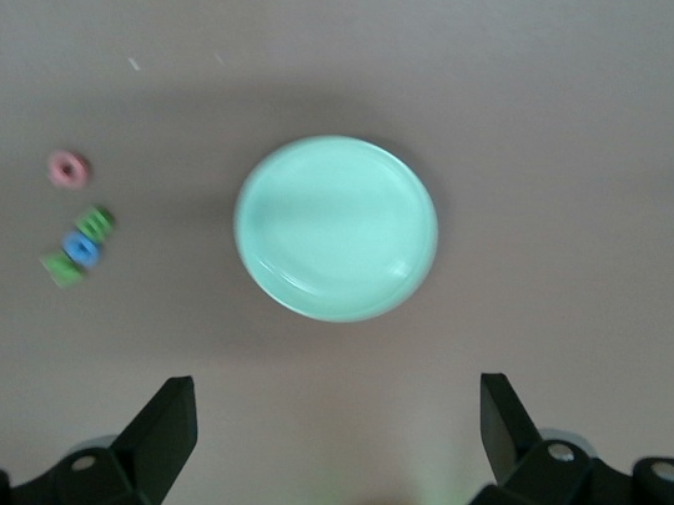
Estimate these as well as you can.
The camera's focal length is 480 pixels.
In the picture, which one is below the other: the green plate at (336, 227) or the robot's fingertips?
the robot's fingertips
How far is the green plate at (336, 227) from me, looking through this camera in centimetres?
50.8
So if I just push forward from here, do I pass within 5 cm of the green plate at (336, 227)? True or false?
true
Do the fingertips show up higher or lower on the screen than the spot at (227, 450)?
higher
